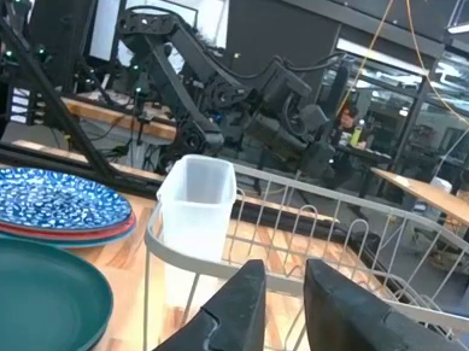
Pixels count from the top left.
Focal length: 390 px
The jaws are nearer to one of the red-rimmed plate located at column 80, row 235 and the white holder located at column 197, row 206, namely the white holder.
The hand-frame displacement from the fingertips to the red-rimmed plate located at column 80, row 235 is 8.4 inches to the left, 5.1 inches down and 12.2 inches forward.
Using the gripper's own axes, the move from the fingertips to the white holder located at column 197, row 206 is 2.3 inches to the left, 2.0 inches down and 7.8 inches forward.
